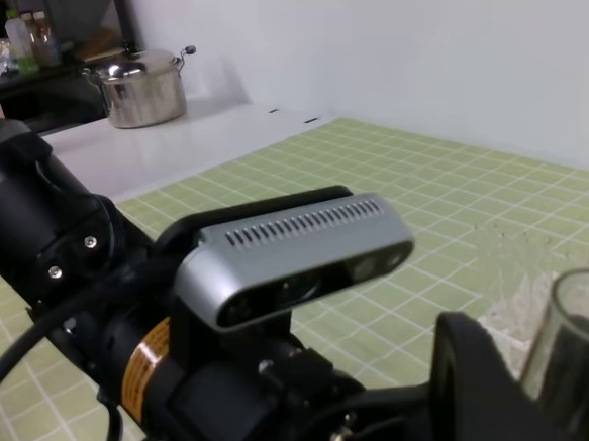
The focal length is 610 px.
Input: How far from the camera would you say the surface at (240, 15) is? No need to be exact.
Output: Depth: 142 cm.
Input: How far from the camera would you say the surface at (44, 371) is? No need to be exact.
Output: Depth: 59 cm.
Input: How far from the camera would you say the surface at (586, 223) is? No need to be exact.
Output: Depth: 74 cm.
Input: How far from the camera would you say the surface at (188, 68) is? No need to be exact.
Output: Depth: 171 cm.
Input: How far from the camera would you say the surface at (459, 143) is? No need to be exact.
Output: Depth: 103 cm.
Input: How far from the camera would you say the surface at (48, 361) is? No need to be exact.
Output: Depth: 60 cm.
